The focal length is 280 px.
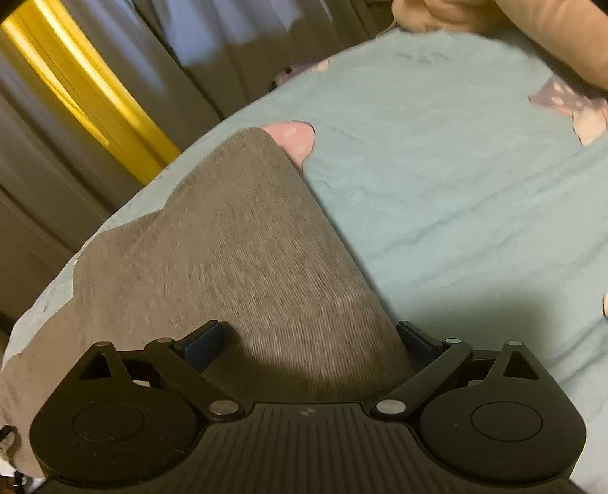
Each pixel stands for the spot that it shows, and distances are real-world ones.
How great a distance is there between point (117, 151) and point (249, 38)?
71.4 cm

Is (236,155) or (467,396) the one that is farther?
(236,155)

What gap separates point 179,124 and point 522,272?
3.761 feet

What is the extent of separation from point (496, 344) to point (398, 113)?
0.780ft

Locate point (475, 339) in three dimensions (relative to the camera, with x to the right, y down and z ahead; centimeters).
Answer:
(8.9, 4.3, 12.8)

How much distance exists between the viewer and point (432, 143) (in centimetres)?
21.5

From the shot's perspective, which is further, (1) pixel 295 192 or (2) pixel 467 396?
(1) pixel 295 192

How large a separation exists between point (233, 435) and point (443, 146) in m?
0.25

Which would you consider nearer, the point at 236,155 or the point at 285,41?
the point at 236,155

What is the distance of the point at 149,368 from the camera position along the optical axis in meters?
0.08

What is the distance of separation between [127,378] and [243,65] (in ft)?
4.03

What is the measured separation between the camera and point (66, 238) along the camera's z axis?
37.59 inches

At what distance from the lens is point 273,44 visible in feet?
3.08

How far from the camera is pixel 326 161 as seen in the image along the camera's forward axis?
0.832 feet

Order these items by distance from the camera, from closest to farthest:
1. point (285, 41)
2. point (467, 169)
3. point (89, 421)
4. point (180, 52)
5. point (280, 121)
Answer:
point (89, 421) → point (467, 169) → point (280, 121) → point (180, 52) → point (285, 41)

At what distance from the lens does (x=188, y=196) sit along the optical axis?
21.1 cm

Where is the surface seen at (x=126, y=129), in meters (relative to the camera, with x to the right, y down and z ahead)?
(-0.719, -0.513, 0.875)

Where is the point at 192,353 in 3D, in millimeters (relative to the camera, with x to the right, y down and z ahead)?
(-45, 37, 101)

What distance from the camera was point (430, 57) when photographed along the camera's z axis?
0.974 ft

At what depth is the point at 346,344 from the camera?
0.374ft

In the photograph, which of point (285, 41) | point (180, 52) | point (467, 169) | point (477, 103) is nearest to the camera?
point (467, 169)

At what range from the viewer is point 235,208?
18.2 cm

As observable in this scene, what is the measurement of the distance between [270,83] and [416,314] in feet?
3.96
